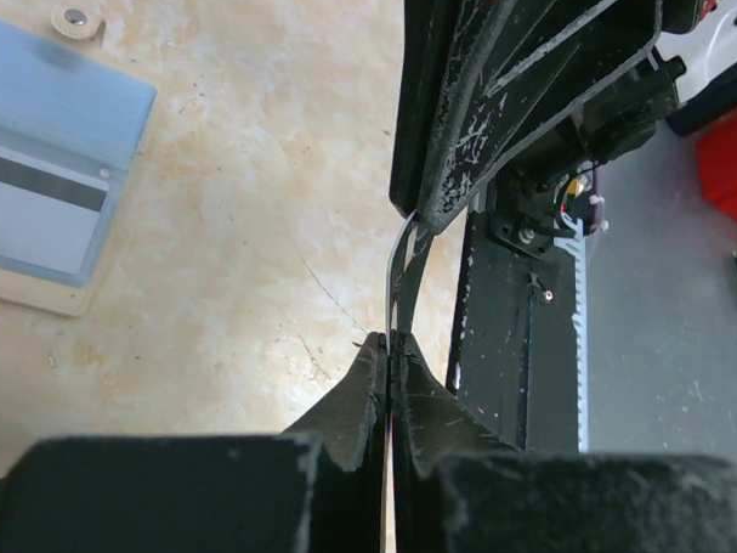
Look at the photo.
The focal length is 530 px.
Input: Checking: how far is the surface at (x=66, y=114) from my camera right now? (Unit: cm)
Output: ~29.3cm
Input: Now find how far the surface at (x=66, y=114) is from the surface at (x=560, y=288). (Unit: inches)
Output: ~14.8in
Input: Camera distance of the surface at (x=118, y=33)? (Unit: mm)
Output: ~328mm
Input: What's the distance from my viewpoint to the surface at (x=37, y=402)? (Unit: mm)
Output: ~240mm
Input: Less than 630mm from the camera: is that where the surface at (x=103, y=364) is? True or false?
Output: true
